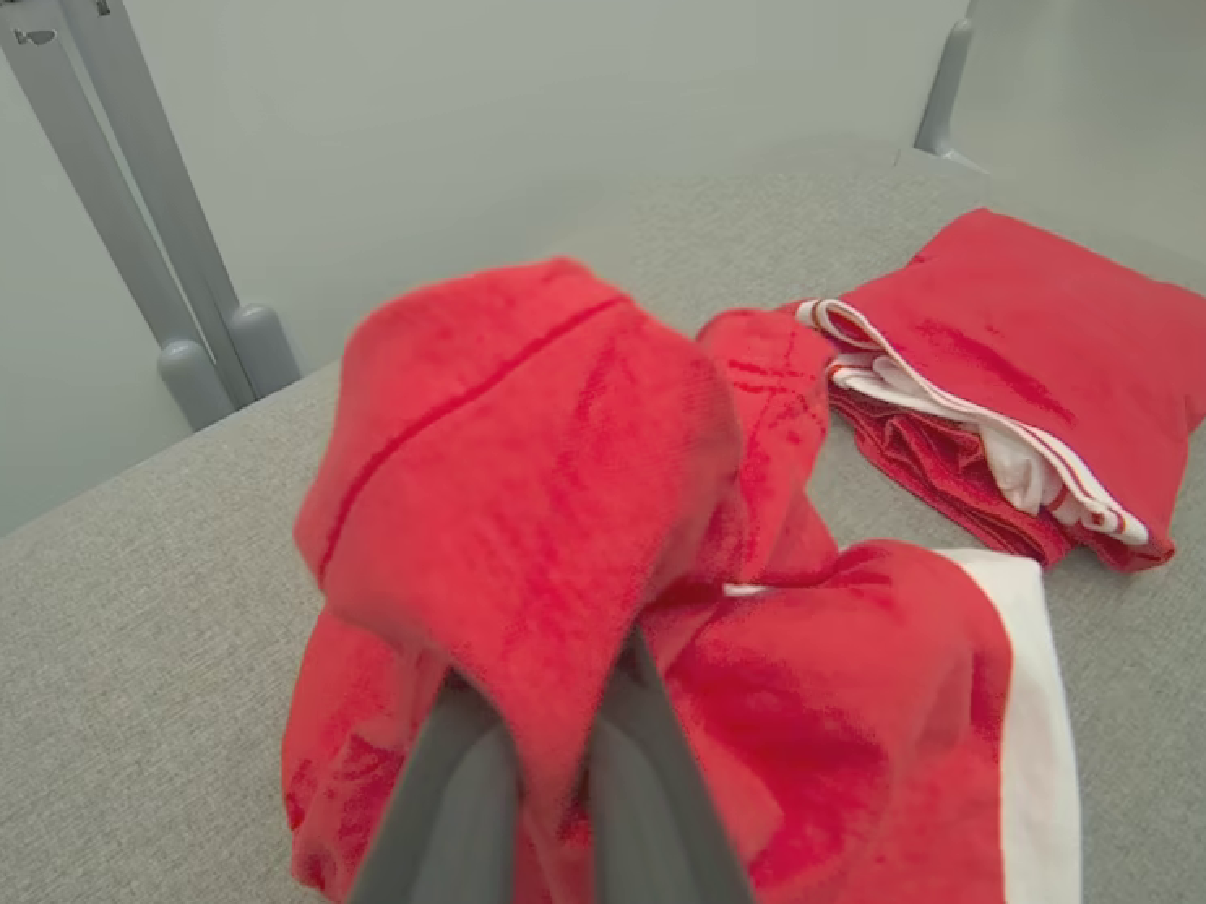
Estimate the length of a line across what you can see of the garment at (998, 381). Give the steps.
Physical size: about 17.5 cm
Opposite edges: (802, 303), (1187, 456)
Size in pixels = sqrt((1187 - 802)^2 + (456 - 303)^2) = 414 px
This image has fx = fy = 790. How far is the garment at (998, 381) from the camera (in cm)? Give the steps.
Distance = focal length * physical size / size in pixels = 790 * 17.5 / 414 = 33.4 cm
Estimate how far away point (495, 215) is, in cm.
78.1
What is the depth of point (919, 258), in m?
0.419
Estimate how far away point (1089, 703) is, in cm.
27.8
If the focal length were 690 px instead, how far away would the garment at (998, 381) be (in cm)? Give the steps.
Distance = focal length * physical size / size in pixels = 690 * 17.5 / 414 = 29.2 cm
